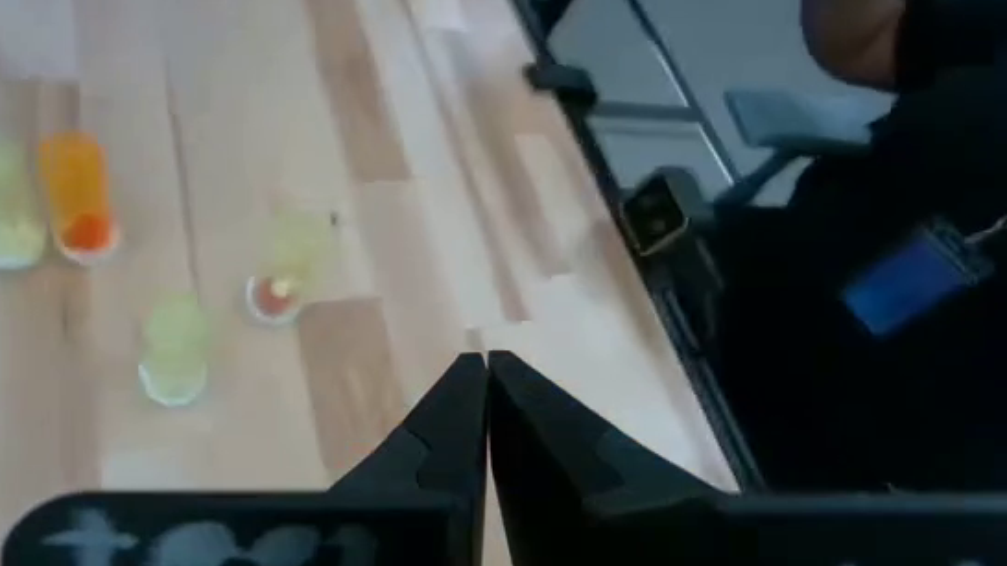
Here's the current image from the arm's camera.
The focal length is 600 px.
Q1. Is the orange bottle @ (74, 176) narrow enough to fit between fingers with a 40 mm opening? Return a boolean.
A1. True

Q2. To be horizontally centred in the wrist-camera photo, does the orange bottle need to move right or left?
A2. right

